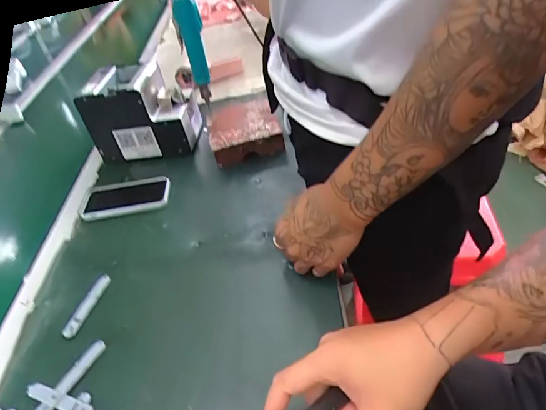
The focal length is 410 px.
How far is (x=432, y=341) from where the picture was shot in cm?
32.2

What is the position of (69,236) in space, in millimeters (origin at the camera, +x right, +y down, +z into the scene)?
(-320, 50, 646)

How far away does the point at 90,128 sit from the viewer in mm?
753

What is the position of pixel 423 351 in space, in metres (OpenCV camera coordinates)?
(0.118, 0.114, 0.321)

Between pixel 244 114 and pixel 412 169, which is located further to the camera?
pixel 244 114

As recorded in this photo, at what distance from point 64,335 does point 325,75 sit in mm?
433

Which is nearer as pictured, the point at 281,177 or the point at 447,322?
the point at 447,322

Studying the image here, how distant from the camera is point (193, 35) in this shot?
75.1cm

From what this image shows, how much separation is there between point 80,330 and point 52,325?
40mm

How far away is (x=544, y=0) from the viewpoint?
22.6 cm

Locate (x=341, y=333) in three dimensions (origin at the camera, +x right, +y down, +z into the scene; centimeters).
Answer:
(5.9, 11.1, 35.5)

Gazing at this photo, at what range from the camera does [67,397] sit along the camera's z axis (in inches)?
17.33

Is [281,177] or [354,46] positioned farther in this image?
[281,177]

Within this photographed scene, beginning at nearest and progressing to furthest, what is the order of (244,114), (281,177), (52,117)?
(281,177), (244,114), (52,117)

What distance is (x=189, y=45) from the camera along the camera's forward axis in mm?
773

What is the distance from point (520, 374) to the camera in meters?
0.464

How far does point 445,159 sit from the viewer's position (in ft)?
1.053

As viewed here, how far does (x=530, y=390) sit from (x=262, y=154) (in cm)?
50.1

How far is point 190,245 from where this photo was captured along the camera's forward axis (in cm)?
58.4

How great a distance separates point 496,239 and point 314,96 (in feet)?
2.067

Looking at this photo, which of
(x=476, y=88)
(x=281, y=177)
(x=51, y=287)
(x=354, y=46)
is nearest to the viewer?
(x=476, y=88)

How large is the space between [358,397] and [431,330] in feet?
0.258

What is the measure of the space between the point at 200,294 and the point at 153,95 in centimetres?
39.6
